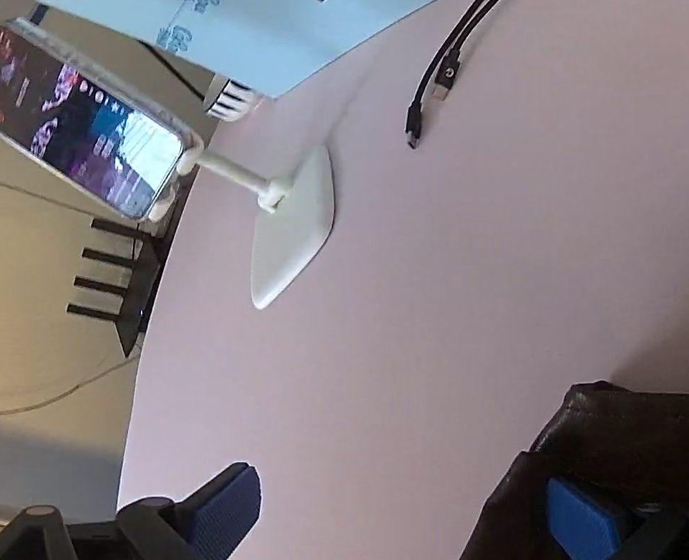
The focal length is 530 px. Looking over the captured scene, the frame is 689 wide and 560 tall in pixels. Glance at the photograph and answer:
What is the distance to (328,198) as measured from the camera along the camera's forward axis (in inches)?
13.12

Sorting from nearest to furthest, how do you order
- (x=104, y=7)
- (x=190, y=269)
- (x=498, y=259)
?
1. (x=498, y=259)
2. (x=104, y=7)
3. (x=190, y=269)

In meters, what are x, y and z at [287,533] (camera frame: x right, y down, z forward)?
(-0.033, 0.135, 0.266)

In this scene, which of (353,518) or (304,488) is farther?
(304,488)

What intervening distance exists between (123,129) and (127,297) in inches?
46.44

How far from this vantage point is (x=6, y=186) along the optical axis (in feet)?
4.36

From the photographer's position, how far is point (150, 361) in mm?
600

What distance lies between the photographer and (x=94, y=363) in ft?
4.68

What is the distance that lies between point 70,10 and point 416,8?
1.016ft

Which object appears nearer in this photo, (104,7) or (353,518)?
(353,518)

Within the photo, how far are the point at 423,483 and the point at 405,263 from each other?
0.340 feet

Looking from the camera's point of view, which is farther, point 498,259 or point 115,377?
point 115,377

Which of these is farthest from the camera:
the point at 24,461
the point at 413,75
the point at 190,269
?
the point at 24,461

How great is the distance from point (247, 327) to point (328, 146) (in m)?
0.14

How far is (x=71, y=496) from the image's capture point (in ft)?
4.40

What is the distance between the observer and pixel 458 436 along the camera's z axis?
0.630 feet

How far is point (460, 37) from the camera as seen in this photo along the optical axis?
0.27 m

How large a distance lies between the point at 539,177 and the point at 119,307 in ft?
4.64

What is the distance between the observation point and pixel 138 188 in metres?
0.32

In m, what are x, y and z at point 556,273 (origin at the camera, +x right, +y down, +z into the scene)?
(0.074, -0.004, 0.179)

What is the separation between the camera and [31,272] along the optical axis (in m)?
1.36

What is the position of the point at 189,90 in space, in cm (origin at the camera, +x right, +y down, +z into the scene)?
(-49.8, -60.8, 158.9)

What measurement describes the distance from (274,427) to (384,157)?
17.0 centimetres
